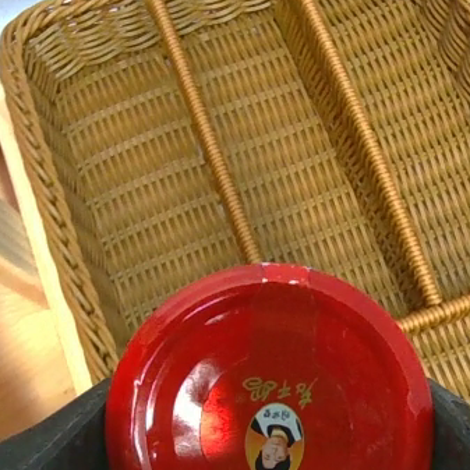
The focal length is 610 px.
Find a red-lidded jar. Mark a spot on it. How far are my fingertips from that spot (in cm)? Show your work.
Where the fingertips would meet: pixel (269, 388), depth ≈ 14.9 cm
Red-lidded jar: pixel (269, 398), depth ≈ 11.9 cm
Ahead = object depth - fingertip depth = 11.9 - 14.9 = -3.0 cm
Right of the fingertips ≈ 0.0 cm
Down from the fingertips ≈ -0.2 cm
Total distance = √(ahead² + right² + down²) = √((-3.0)² + 0.0² + (-0.2)²) = 3.0 cm
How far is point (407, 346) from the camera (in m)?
0.12
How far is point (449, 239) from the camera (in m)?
0.39
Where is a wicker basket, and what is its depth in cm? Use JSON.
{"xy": [303, 119], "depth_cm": 41.3}
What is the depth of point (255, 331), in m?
0.12
